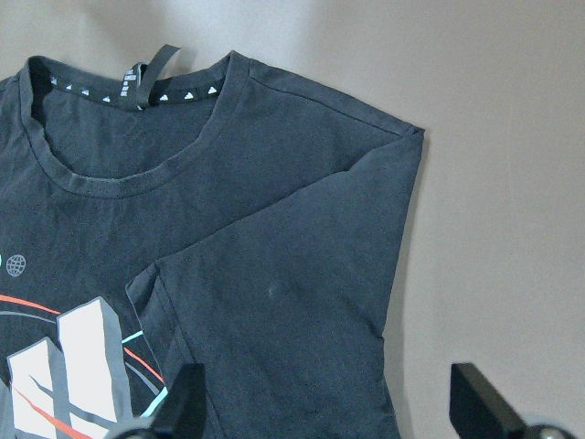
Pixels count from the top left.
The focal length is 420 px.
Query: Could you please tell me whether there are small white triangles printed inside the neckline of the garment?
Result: Yes, there are small white triangles inside the neckline.
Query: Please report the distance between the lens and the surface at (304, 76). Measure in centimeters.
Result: It's 32.4 cm away.
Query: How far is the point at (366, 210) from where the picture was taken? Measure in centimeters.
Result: 28.3 cm.
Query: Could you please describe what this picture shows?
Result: A dark T-shirt with a colourful graphic print lies partly folded on a plain, light surface, with dark gripper fingers visible at the bottom edge.
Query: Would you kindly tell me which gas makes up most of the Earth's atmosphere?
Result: Nitrogen
